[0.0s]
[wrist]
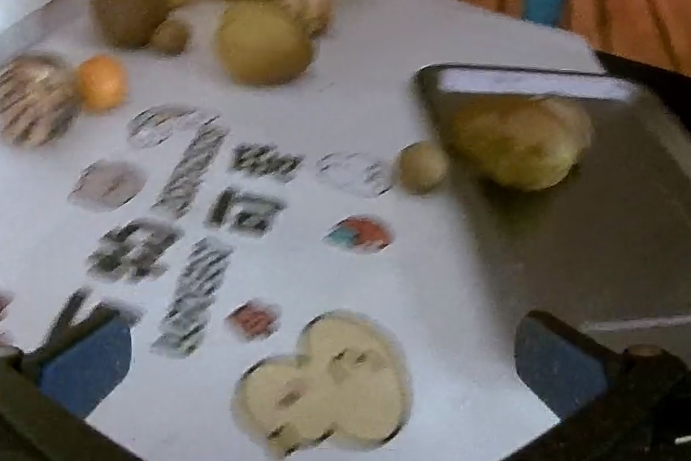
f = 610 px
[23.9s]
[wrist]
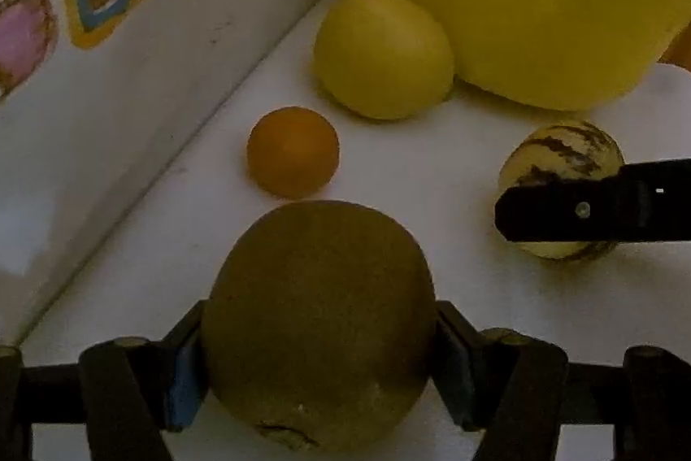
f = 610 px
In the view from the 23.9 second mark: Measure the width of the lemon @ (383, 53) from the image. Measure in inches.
2.5 inches
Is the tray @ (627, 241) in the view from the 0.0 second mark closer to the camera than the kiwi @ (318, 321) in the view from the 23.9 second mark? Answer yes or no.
no
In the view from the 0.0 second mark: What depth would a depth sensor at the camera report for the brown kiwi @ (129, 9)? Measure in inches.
16.1 inches
